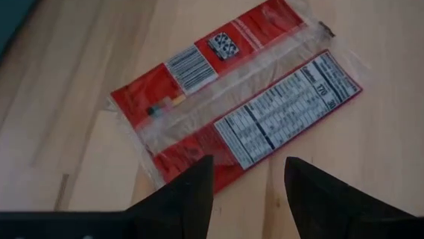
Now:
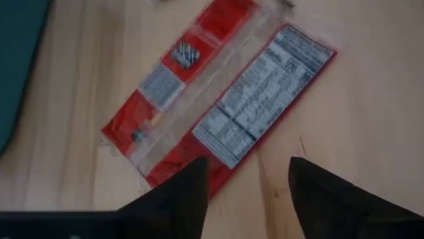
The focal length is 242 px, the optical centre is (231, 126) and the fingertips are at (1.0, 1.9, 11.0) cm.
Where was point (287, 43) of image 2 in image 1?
[323, 68]
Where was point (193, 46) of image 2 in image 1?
[233, 40]
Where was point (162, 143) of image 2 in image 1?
[180, 126]
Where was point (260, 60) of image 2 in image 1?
[296, 75]
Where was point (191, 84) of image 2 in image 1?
[224, 77]
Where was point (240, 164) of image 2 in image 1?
[253, 167]
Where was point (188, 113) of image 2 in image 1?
[215, 104]
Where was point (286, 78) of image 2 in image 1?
[315, 100]
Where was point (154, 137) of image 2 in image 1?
[173, 117]
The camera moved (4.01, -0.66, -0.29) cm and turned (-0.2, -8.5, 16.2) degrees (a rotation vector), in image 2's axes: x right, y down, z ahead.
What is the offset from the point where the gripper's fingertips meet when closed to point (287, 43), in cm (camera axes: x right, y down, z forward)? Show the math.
Match in image 1: (323, 68)
Lens distortion: small
With the camera's turn undone = (323, 68) rotated by (0.2, 8.5, -16.2) degrees = (344, 33)
Shift in x = 344 - 287 = 57 px
Pixels from centre = 344 - 231 = 113 px
Depth = (focal length · move right - pixels from centre · move ahead) / shift = (242 · 4.01 - 113 · (-0.29)) / 57 = (970.42 - (-32.77)) / 57 = 1003.19 / 57 = 17.6 cm
Right of the camera = (x - centre x) · depth / focal length = (287 - 231) · 17.6 / 242 = 4.1 cm
Down from the camera = (y - centre y) · depth / focal length = (43 - 126) · 17.6 / 242 = -6.0 cm
Offset = (right, down, depth) - fingertips = (4.1, -6.0, 17.6) - (1.0, 1.9, 11.0) = (3.1, -7.9, 6.6) cm
Between the fingers? no
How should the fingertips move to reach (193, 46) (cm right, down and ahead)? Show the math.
Match in image 1: (233, 40)
Lens distortion: small
With the camera's turn undone = (233, 40) rotated by (0.2, 8.5, -16.2) degrees = (244, 36)
Shift in x = 244 - 193 = 51 px
Pixels from centre = 244 - 231 = 13 px
Depth = (focal length · move right - pixels from centre · move ahead) / shift = (242 · 4.01 - 13 · (-0.29)) / 51 = (970.42 - (-3.77)) / 51 = 974.19 / 51 = 19.1 cm
Right of the camera = (x - centre x) · depth / focal length = (193 - 231) · 19.1 / 242 = -3.0 cm
Down from the camera = (y - centre y) · depth / focal length = (46 - 126) · 19.1 / 242 = -6.3 cm
Offset = (right, down, depth) - fingertips = (-3.0, -6.3, 19.1) - (1.0, 1.9, 11.0) = (-4.0, -8.2, 8.1) cm
Between the fingers? no
